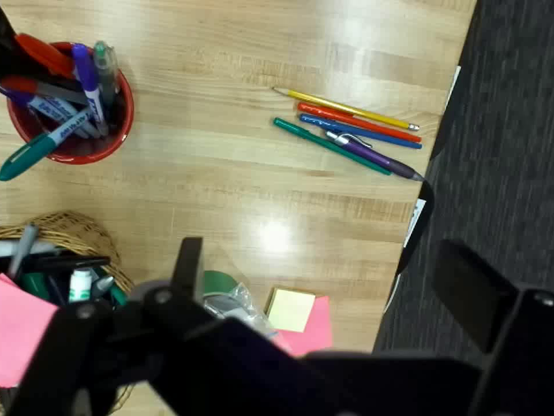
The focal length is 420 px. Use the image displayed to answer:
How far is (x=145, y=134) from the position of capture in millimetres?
410

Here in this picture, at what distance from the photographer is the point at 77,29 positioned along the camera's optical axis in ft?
1.20

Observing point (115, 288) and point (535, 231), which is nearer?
point (115, 288)

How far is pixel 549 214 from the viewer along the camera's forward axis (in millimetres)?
1938

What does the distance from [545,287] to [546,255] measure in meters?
0.17

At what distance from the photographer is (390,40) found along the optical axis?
1.469 feet

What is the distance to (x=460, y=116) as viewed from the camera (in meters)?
1.67

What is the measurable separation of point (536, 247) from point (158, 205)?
6.610 ft

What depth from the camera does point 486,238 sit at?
1.90 metres

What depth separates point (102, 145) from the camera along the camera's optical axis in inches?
15.02

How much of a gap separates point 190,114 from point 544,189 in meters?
1.90

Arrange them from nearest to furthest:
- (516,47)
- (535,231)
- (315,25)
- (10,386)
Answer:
1. (10,386)
2. (315,25)
3. (516,47)
4. (535,231)

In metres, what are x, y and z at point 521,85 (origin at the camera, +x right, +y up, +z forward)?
(0.925, 0.465, 1.695)

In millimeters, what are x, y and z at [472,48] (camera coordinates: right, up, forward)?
(700, 574, 1591)

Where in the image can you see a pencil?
[345, 108]

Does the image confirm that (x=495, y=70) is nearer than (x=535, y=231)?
Yes

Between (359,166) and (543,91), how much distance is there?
1601 millimetres

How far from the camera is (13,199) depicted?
1.293 ft
